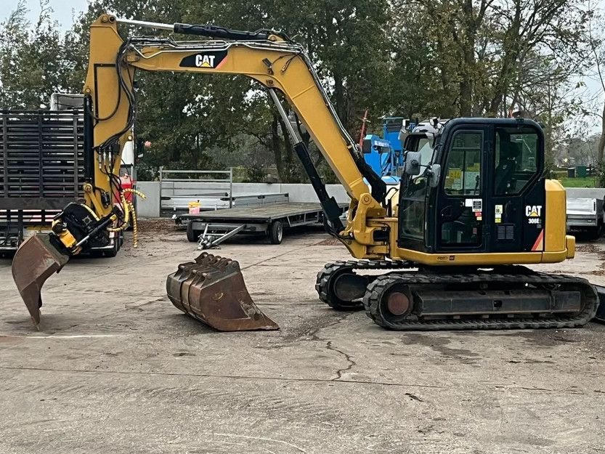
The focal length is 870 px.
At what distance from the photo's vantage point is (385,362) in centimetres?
847

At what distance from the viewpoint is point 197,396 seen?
23.7 feet

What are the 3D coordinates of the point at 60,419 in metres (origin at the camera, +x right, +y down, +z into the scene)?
(-1.84, 1.46, 6.60)

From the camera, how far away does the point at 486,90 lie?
97.1ft

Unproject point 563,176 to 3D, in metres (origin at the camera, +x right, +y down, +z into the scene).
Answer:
(15.34, -2.99, 50.86)

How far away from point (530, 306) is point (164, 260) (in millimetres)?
9084

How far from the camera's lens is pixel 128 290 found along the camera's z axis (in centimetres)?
1341

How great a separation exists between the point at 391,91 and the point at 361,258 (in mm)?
19472

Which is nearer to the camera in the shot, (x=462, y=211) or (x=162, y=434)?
(x=162, y=434)

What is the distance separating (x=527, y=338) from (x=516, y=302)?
667 millimetres

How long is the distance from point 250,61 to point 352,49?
18.1 metres

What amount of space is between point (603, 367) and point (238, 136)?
29.5m

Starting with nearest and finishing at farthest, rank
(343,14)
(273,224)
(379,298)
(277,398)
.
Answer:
(277,398), (379,298), (273,224), (343,14)

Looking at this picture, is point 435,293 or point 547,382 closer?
point 547,382

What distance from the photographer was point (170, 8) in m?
33.1

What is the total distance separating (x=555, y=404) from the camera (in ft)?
23.1

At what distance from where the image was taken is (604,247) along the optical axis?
65.1ft

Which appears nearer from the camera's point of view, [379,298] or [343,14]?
[379,298]

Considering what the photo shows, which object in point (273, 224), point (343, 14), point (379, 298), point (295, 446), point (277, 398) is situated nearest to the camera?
point (295, 446)

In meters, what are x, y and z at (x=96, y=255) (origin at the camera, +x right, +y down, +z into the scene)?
(-4.31, 0.59, 18.14)

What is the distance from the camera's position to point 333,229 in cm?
1153

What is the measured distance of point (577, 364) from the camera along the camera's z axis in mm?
8499

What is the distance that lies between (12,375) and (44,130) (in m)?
8.83
